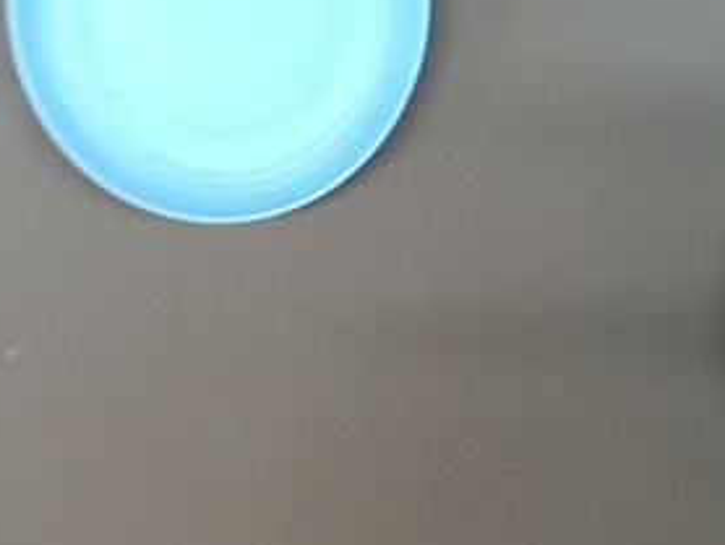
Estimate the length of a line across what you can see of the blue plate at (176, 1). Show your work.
Physical size ≈ 19.9 cm
Edge pixels: (6, 1), (429, 1)
Size in the image = 429 − 6 = 423 px
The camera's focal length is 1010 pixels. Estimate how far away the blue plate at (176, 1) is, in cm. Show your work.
Depth = focal length × physical size ÷ size in the image = 1010 × 19.9 ÷ 423 = 47.5 cm
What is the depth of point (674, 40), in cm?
49.5
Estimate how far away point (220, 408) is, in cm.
57.2
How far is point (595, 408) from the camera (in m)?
0.564
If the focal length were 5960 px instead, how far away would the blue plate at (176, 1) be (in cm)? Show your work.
Depth = focal length × physical size ÷ size in the image = 5960 × 19.9 ÷ 423 = 280.4 cm
